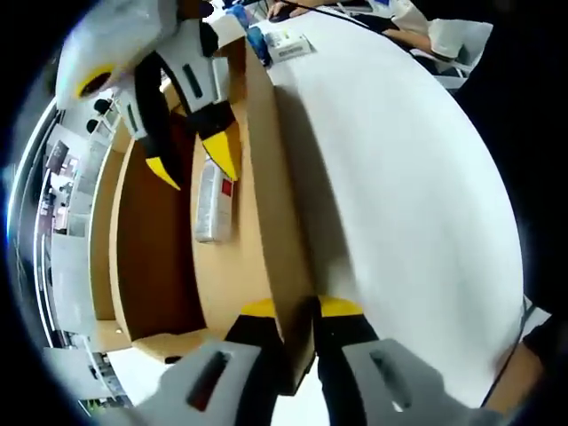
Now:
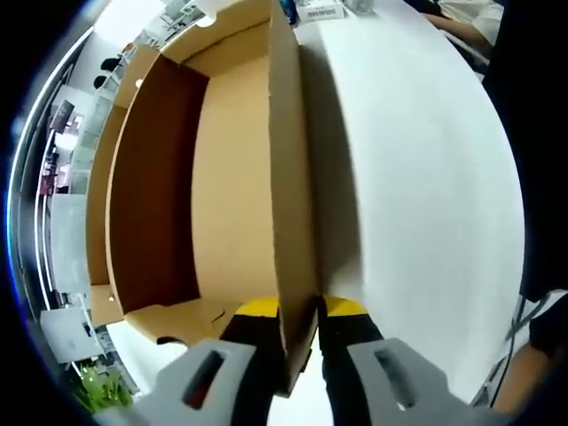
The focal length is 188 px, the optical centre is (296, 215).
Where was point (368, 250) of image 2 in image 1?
[355, 252]
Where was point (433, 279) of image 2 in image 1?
[424, 268]
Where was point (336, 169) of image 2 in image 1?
[316, 187]
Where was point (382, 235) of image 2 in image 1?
[365, 237]
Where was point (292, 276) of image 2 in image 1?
[281, 268]
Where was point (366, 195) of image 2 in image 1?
[344, 205]
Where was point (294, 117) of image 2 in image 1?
[273, 145]
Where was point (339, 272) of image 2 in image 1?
[331, 277]
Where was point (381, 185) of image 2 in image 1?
[356, 193]
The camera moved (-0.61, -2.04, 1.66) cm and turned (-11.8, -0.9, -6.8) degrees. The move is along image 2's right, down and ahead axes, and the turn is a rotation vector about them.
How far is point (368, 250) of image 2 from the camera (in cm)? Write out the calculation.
In image 1: (355, 252)
Lens distortion: small
Without the rotation = (355, 252) rotated by (11.8, 0.9, 6.8) degrees = (354, 220)
Disparity in y = 220 - 250 = -30 px
Pixels from centre = 220 - 215 = 5 px
Depth = (focal length * move down - pixels from centre * move ahead) / disparity = (188 * (-2.04) - 5 * 1.66) / (-30) = (-383.52 - 8.3) / (-30) = -391.82 / (-30) = 13.1 cm
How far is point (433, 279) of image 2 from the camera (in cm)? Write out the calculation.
In image 1: (424, 268)
Lens distortion: too large to triangulate
Depth ≈ 11.3 cm
